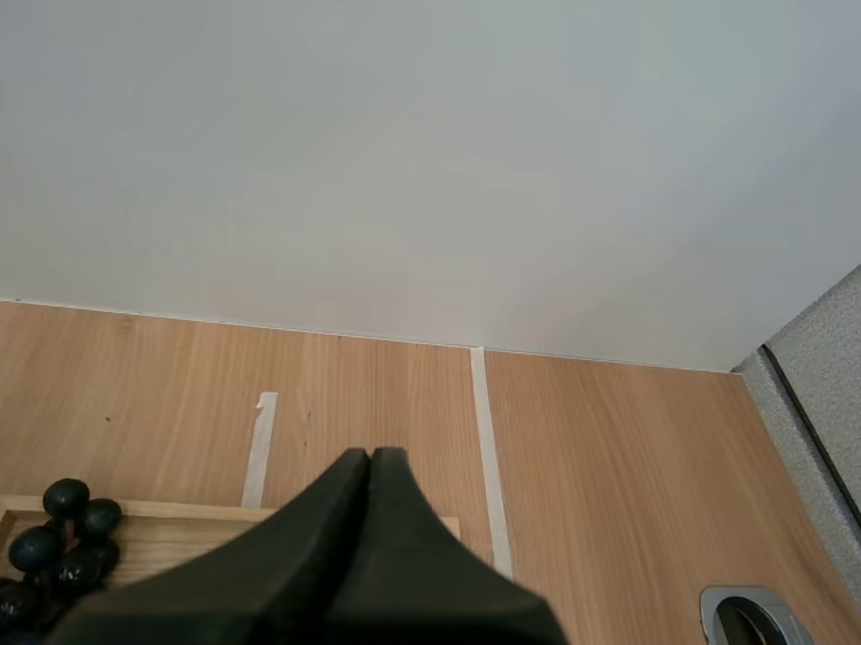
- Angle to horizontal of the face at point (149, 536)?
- 5°.
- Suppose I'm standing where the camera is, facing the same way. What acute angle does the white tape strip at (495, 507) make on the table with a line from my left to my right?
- 87°.
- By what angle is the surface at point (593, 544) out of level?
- 0°.
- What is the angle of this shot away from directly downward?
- 41°.
